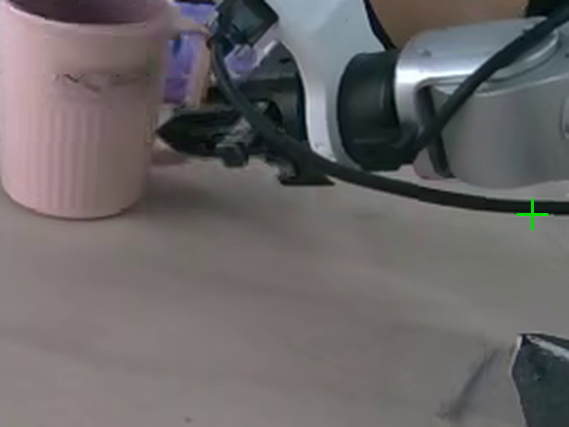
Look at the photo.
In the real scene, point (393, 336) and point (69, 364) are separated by 14 cm, point to point.
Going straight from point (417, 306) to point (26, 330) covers 18 cm.
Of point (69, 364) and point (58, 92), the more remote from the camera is point (58, 92).
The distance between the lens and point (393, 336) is 37 cm.
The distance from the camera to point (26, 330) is 33 cm.
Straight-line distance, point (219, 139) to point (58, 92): 9 cm.
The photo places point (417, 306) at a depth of 39 cm.
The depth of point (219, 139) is 43 cm.
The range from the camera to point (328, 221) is 45 cm.
